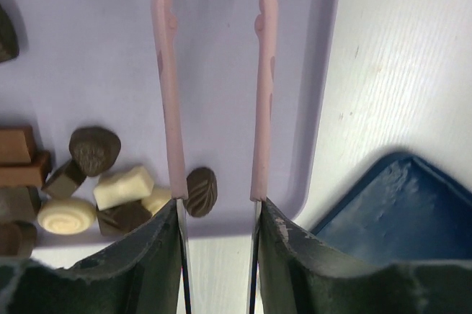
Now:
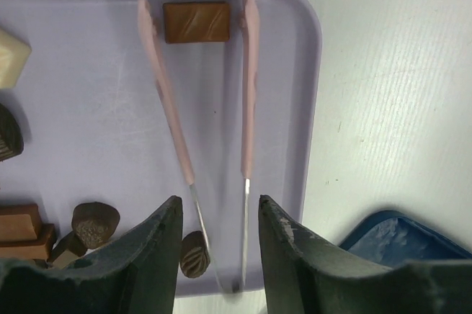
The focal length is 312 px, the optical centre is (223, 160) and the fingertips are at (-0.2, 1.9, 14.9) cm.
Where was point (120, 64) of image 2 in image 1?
out of view
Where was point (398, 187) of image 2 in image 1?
[413, 127]
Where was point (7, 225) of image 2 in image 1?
out of view
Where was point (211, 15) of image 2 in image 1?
out of view
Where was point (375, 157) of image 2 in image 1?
[392, 89]
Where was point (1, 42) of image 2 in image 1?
out of view
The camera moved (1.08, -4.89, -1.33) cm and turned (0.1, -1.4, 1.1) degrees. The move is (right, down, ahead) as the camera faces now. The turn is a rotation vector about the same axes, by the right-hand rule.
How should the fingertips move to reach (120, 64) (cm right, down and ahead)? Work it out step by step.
Match in image 1: out of view, so can't triangulate
Estimated depth ~ 17.8 cm
Right of the camera = (x - centre x) * depth / focal length = (120 - 223) * 17.8 / 312 = -5.9 cm
Down from the camera = (y - centre y) * depth / focal length = (64 - 160) * 17.8 / 312 = -5.5 cm
Offset = (right, down, depth) - fingertips = (-5.9, -5.5, 17.8) - (-0.2, 1.9, 14.9) = (-5.7, -7.4, 2.9) cm
Between the fingers? no
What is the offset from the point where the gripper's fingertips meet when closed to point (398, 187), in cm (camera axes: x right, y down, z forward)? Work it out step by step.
Match in image 1: (413, 127)
Lens distortion: small
Corrected for the turn = (413, 127) rotated by (-0.1, 1.4, -1.1) degrees = (423, 123)
Parallax in y = 123 - 187 = -64 px
Pixels from centre = 123 - 160 = -37 px
Depth = (focal length * move down - pixels from centre * move ahead) / parallax = (312 * (-4.89) - (-37) * (-1.33)) / (-64) = (-1525.68 - 49.21) / (-64) = -1574.89 / (-64) = 24.6 cm
Right of the camera = (x - centre x) * depth / focal length = (398 - 223) * 24.6 / 312 = 13.8 cm
Down from the camera = (y - centre y) * depth / focal length = (187 - 160) * 24.6 / 312 = 2.1 cm
Offset = (right, down, depth) - fingertips = (13.8, 2.1, 24.6) - (-0.2, 1.9, 14.9) = (14.0, 0.2, 9.7) cm
Between the fingers? no
